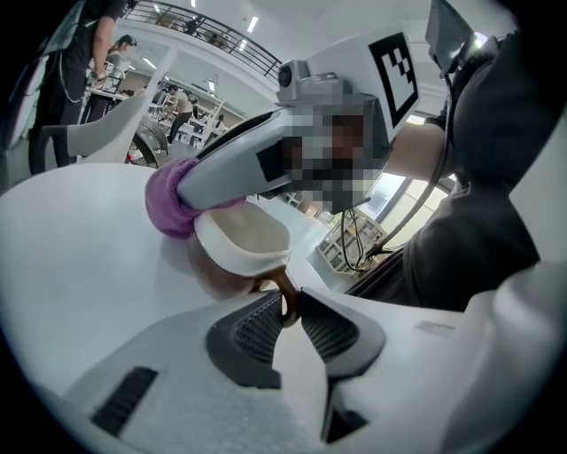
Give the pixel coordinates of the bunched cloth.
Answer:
(174, 201)

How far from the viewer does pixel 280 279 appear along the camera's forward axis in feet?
0.27

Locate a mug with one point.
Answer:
(241, 246)

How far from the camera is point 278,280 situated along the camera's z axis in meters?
0.08
